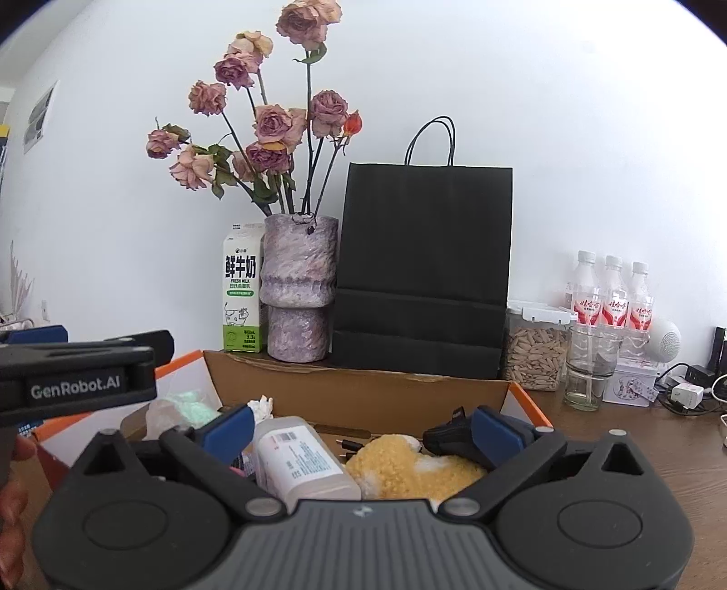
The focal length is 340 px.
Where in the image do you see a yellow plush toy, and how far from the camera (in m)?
[410,467], 0.193 m

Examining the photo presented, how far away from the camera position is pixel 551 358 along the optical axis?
17.75 inches

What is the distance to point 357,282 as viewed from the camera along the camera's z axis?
502 mm

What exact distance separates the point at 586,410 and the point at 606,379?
0.172ft

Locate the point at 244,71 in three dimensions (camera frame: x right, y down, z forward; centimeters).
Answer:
(-16.6, -35.5, 34.5)

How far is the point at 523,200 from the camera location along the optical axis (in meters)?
0.514

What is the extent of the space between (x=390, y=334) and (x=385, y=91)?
464 mm

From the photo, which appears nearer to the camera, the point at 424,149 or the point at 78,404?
the point at 78,404

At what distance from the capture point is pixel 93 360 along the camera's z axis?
10.0 cm

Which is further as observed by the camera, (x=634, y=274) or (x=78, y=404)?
(x=634, y=274)

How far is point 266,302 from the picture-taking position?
1.746 ft

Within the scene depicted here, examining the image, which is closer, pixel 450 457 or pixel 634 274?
pixel 450 457

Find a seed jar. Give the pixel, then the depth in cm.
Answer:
[534,349], 45.5 cm

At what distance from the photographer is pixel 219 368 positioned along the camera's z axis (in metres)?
0.343

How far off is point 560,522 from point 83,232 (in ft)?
4.222

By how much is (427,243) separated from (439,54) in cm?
41.8

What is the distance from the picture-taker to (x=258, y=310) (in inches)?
22.71

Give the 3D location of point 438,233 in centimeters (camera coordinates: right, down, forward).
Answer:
(10.6, -13.6, 46.5)

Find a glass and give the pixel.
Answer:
[589, 368]

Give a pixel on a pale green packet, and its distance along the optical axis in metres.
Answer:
(188, 403), 0.198 metres

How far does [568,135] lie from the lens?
1.524 ft

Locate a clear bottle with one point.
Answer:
(300,459)

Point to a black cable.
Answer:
(351,445)
